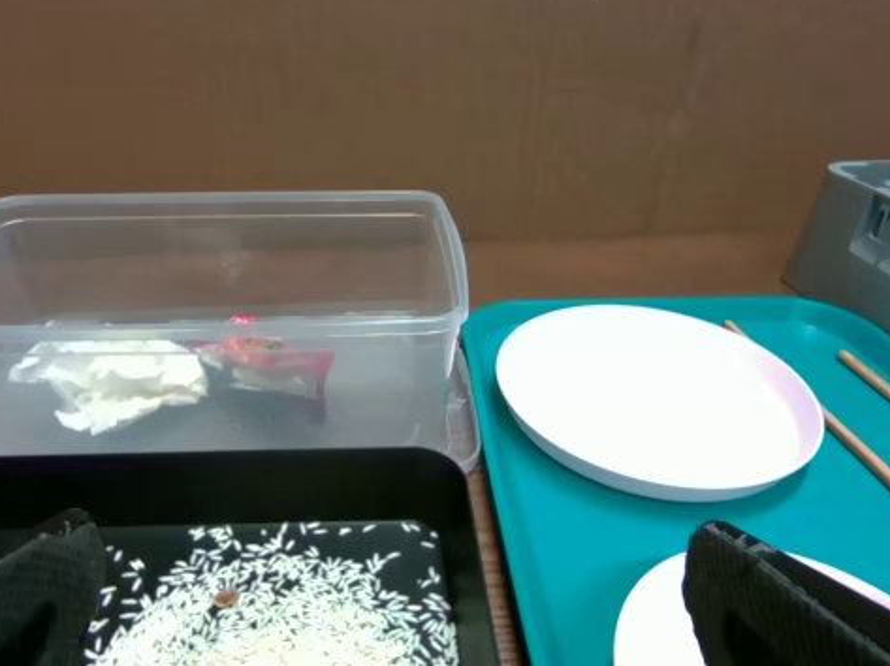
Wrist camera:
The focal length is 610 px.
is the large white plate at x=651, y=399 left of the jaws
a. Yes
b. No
b

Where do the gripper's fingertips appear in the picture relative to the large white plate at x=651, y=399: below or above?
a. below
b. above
a

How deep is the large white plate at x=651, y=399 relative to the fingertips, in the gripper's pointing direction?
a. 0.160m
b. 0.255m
b

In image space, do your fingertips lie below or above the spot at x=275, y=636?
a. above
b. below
a

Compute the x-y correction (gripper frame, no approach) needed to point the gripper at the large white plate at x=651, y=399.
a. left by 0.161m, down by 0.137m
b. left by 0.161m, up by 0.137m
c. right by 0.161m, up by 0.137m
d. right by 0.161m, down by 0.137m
d

